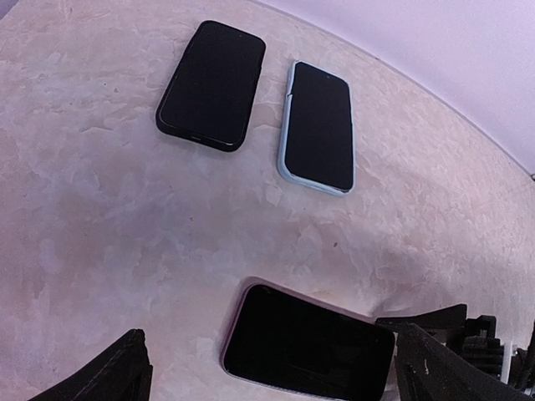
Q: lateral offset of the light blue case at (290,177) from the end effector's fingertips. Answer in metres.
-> right: 0.018 metres
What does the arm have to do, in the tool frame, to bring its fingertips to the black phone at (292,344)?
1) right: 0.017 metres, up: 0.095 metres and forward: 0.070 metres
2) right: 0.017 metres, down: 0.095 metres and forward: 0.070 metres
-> 2) right: 0.017 metres, down: 0.095 metres and forward: 0.070 metres
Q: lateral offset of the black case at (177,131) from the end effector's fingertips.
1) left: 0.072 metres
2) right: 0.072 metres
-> 1) left: 0.072 metres
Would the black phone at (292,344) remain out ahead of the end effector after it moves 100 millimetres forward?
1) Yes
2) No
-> 2) No
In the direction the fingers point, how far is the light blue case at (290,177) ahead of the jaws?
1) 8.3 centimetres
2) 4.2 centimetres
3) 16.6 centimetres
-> 3) 16.6 centimetres
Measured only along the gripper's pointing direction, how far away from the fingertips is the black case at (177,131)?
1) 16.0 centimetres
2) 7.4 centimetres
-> 1) 16.0 centimetres
